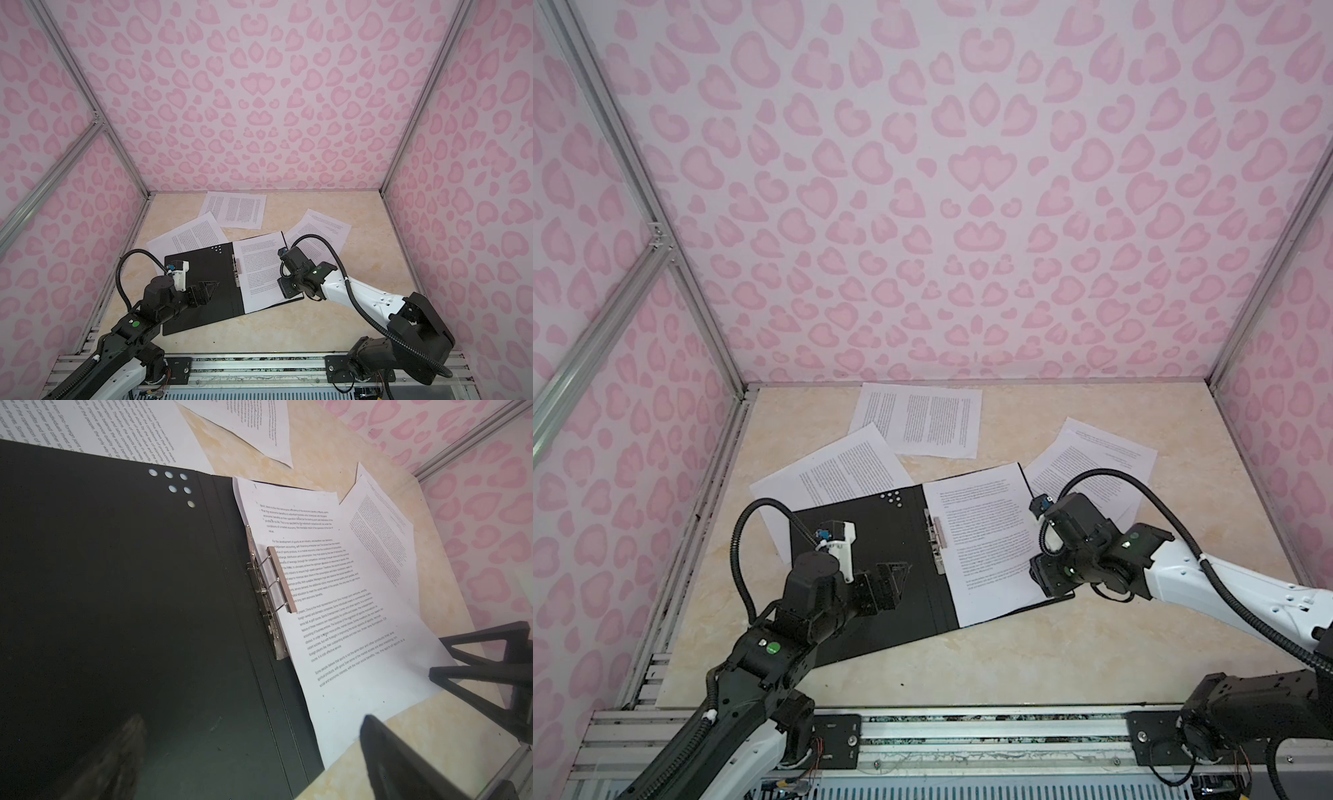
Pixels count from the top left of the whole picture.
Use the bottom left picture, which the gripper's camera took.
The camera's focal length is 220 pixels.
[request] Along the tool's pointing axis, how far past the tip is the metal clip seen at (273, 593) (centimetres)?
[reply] 14.7 centimetres
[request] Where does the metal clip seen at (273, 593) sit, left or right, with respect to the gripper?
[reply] right
